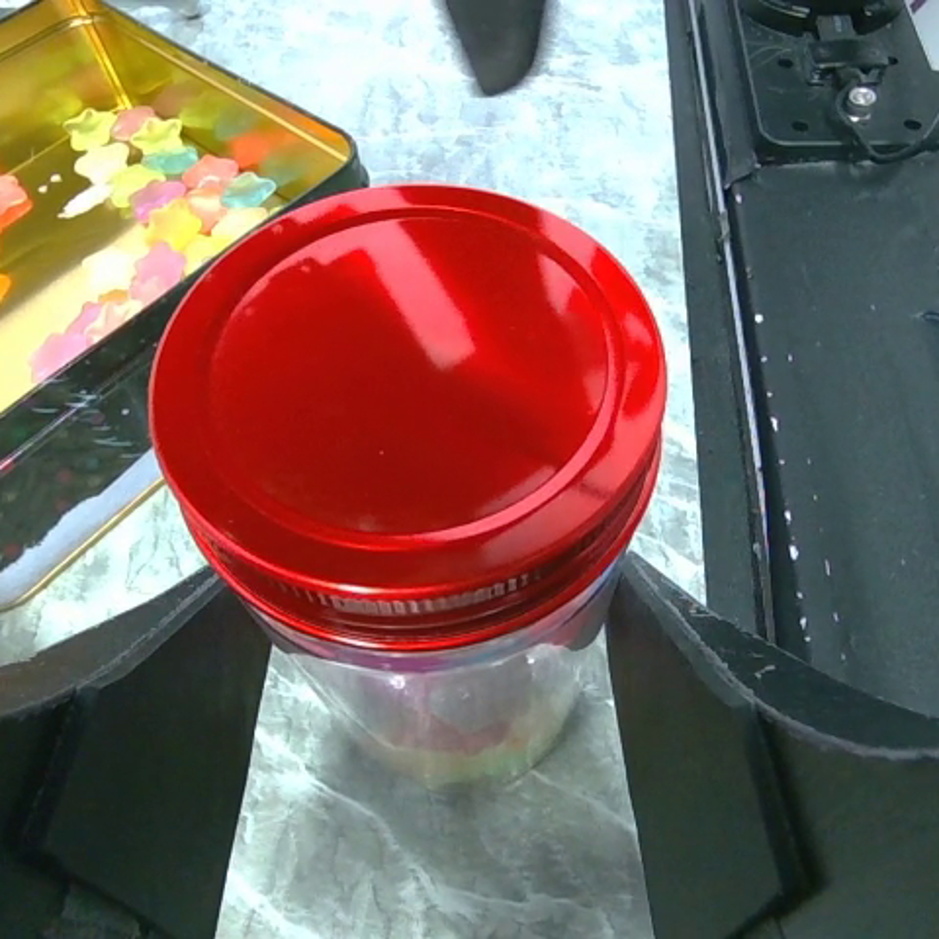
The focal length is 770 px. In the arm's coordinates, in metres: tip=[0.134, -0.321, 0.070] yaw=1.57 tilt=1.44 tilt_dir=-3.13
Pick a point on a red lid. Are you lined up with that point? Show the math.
Red lid: pixel (409, 386)
Where the gripper would land if lowered straight down: (444, 565)
Offset right in the image ≈ 0.004 m
Offset up in the image ≈ -0.009 m (measured parallel to the ground, though from here the point appears above the landing spot)
Image right, in the arm's axes = (cos(yaw), sin(yaw)) = (cos(1.57), sin(1.57)) = (0.001, 1.000)
Image up, in the arm's axes = (-sin(yaw), cos(yaw)) = (-1.000, 0.001)
Move = offset right * image right + offset up * image up = 0.004 * (0.001, 1.000) + (-0.009) * (-1.000, 0.001) = (0.009, 0.004) m
New position = tip + move = (0.134, -0.321) + (0.009, 0.004) = (0.143, -0.317) m
Distance to move = sqrt(0.009^2 + 0.004^2) = 0.010 m
Lined up (within 0.02 m)? 0.010 < 0.02, so yes
